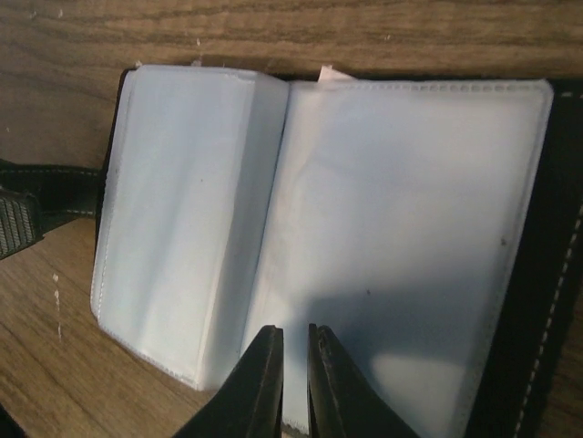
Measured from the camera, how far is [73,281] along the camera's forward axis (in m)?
0.166

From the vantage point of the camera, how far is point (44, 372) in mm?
179

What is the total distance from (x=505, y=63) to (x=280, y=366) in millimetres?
86

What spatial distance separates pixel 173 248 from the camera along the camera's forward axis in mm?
111

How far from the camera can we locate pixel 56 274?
0.571ft

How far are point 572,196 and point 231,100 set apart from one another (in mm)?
84

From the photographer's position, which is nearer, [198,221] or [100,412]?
[198,221]

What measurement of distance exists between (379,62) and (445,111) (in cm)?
2.7

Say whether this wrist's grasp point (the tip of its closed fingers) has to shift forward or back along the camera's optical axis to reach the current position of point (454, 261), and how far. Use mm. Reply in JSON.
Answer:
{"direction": "back", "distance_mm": 18}

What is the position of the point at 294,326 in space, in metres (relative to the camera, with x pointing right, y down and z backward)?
(0.001, 0.029, -0.096)

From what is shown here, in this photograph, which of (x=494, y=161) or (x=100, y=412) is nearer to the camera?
(x=494, y=161)

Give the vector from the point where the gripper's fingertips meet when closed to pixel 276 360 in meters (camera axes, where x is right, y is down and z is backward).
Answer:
(-0.005, -0.003, 0.017)

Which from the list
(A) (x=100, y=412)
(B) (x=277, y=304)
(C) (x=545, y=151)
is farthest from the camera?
(A) (x=100, y=412)

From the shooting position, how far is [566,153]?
0.072 meters

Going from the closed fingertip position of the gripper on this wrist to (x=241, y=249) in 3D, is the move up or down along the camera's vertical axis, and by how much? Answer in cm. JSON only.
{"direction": "up", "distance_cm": 2.6}

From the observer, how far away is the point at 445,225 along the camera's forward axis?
0.077m

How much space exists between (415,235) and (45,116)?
0.190 m

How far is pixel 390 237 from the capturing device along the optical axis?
83mm

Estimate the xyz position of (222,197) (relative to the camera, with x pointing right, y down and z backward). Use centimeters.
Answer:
(-1.9, -0.6, -10.1)

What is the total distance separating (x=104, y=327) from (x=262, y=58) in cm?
11.1

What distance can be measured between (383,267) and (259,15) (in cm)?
8.9

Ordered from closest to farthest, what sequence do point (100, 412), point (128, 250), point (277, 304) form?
point (277, 304) → point (128, 250) → point (100, 412)

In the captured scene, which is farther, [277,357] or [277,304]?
[277,304]

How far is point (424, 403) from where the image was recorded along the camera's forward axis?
7.8 centimetres

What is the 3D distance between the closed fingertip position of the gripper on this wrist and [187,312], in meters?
0.036

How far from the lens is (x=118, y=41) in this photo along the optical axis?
5.89 inches

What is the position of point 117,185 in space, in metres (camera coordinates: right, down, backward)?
(-0.063, -0.012, -0.130)
